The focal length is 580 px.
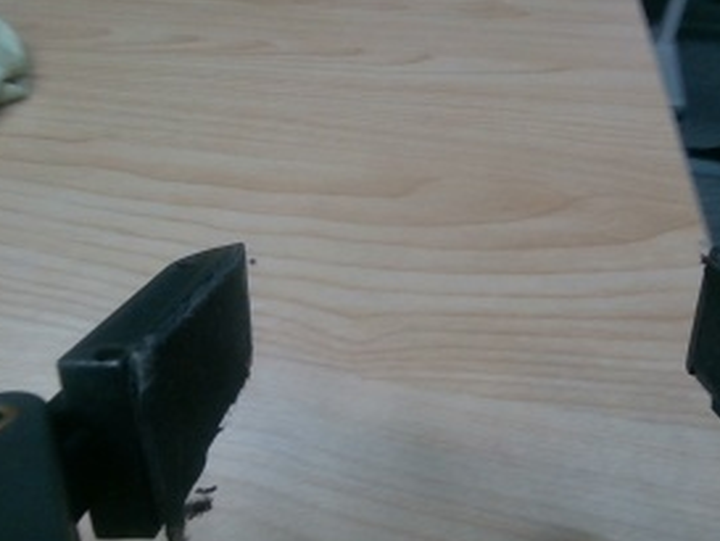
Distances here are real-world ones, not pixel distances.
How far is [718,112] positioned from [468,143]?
51.17 inches

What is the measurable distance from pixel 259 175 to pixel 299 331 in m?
0.075

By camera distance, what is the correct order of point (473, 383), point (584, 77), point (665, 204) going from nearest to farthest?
point (473, 383), point (665, 204), point (584, 77)

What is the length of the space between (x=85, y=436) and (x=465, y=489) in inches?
3.36

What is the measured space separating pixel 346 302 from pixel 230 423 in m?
0.046

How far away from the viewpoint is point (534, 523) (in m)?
0.121

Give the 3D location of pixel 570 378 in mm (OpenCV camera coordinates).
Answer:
(55, 28, 145)

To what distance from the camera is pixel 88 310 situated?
170 mm

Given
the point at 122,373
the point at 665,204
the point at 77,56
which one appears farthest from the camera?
the point at 77,56

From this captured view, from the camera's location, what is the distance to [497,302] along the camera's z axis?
16.3 cm

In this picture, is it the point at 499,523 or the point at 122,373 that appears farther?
the point at 499,523

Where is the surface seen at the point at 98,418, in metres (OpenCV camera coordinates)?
(-0.029, 0.017, 0.068)

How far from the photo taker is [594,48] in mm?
273

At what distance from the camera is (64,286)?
177mm

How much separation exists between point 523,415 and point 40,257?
0.151 metres

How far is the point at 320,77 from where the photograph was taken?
262 mm

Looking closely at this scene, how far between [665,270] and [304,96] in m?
0.162

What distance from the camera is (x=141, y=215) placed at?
19.8 cm

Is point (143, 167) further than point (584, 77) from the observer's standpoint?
No

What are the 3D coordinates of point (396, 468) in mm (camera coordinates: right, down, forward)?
(9, 45, 131)

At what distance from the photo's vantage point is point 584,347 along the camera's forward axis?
0.495 ft

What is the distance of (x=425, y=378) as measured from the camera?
14.8cm

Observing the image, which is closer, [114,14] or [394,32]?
[394,32]
